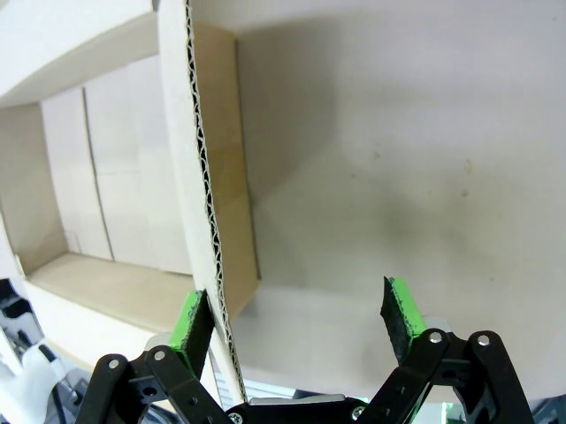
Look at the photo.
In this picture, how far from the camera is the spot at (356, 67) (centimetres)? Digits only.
23.8
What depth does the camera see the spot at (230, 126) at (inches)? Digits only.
10.4
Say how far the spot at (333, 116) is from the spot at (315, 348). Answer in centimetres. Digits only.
24.2
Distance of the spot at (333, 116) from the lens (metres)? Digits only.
0.256
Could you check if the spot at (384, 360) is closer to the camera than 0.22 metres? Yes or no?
No
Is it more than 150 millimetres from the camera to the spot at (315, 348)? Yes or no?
Yes
